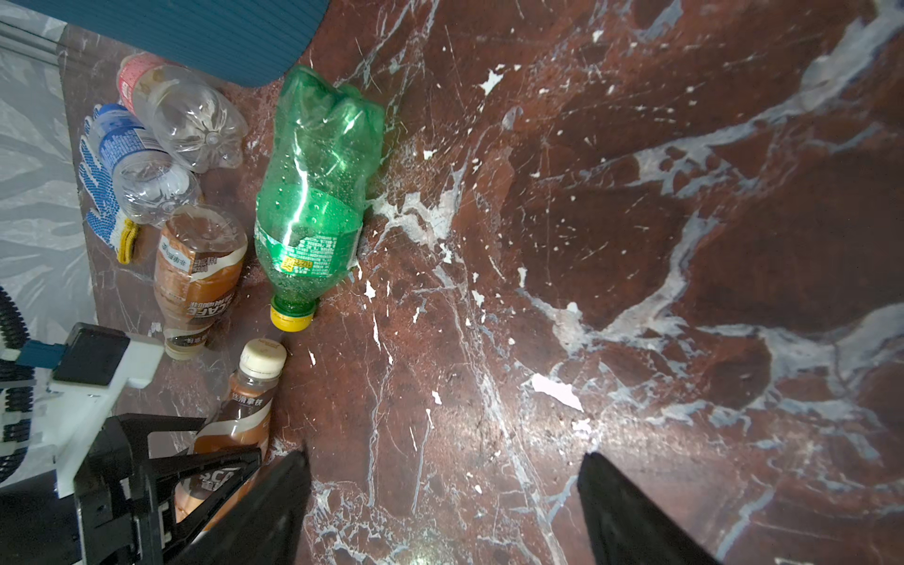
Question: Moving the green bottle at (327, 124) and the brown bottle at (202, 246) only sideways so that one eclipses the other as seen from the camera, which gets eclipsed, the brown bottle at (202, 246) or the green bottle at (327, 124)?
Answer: the brown bottle

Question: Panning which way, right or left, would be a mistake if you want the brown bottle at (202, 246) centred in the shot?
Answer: right

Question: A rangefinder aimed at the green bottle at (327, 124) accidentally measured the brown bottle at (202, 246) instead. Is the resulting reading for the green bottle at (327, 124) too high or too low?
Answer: too high

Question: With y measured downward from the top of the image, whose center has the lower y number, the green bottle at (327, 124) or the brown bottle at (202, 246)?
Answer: the green bottle

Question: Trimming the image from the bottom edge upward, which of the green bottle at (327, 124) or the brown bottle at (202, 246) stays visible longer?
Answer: the green bottle

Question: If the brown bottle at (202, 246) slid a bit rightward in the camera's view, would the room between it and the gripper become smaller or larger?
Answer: smaller

